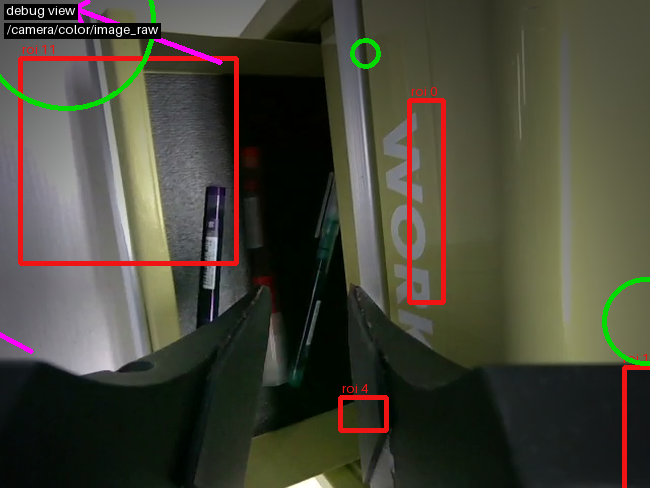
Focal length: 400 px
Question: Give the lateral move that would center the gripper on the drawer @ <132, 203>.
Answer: That's 7.4 cm to the left.

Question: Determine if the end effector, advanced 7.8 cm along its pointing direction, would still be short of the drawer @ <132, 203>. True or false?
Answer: false

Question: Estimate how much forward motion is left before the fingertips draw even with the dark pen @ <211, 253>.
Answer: Roughly 7.0 cm.

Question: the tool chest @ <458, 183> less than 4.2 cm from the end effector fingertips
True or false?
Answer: false

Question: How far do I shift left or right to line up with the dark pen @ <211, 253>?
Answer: Probably 6.4 cm to the left.

